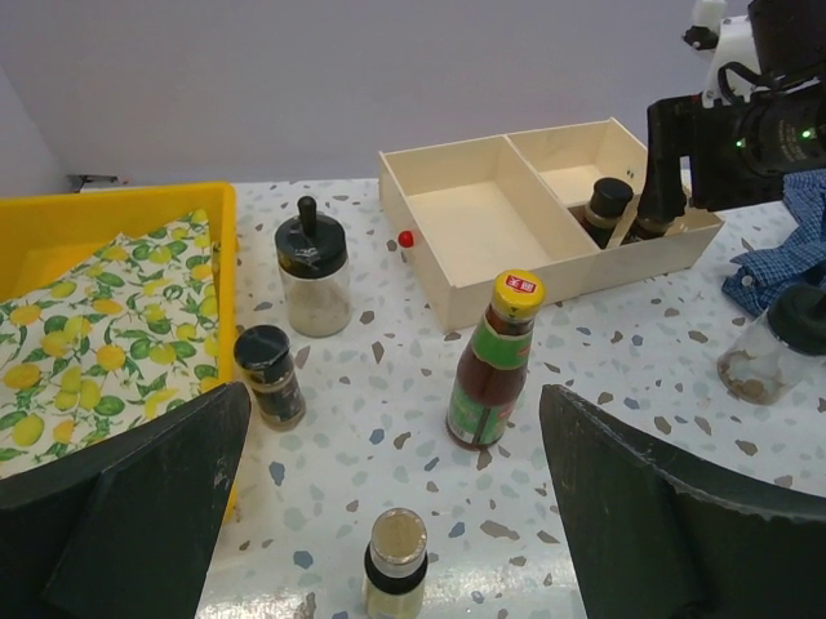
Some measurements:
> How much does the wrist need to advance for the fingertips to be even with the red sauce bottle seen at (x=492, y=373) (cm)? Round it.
12 centimetres in the pointing direction.
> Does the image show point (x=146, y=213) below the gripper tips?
No.
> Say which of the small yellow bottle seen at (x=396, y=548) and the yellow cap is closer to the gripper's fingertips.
The closer one is the small yellow bottle.
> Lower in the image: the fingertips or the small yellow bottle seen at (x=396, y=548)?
In the image, the small yellow bottle seen at (x=396, y=548) appears lower than the fingertips.
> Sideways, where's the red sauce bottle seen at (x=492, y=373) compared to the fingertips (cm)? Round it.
Roughly 6 centimetres to the right for the red sauce bottle seen at (x=492, y=373).
